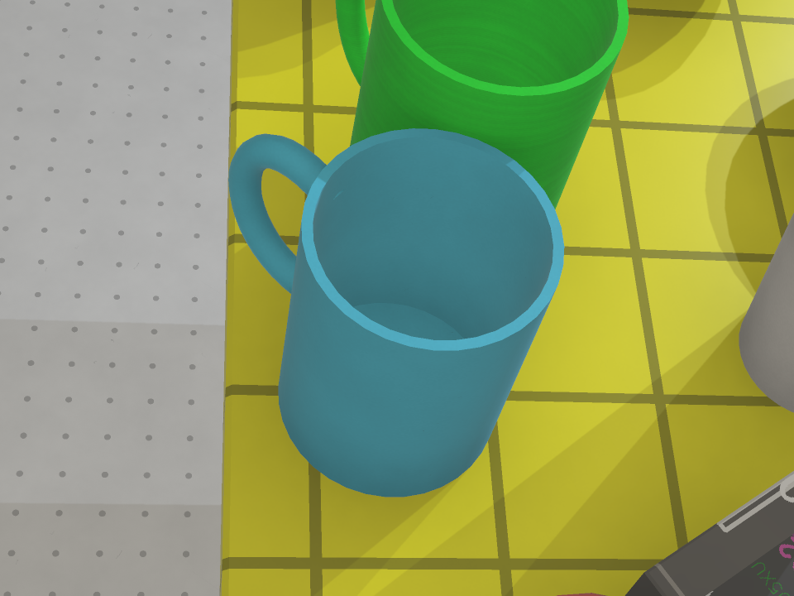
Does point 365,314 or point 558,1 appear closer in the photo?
point 558,1

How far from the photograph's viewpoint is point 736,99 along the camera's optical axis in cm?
53.1

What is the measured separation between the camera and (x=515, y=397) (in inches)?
17.73

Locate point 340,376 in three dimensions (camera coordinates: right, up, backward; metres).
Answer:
(-0.015, -0.021, -0.374)

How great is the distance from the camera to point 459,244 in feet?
1.379

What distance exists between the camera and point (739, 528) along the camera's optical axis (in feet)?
1.295

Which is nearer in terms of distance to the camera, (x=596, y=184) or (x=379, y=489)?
(x=379, y=489)

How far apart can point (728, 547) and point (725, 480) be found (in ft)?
0.186

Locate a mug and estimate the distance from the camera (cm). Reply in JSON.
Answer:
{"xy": [413, 272], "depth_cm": 44.1}

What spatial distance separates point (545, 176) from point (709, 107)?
0.470 feet

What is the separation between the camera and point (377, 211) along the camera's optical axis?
0.409 m

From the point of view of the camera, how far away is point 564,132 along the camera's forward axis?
1.289ft

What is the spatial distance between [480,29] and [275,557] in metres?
0.178

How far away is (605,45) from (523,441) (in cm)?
12.7

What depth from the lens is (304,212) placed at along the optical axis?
1.193ft

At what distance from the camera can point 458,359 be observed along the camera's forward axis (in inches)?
13.89

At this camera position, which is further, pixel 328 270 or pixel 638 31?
pixel 638 31

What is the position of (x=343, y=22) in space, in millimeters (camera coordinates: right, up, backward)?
(-18, 93, -467)
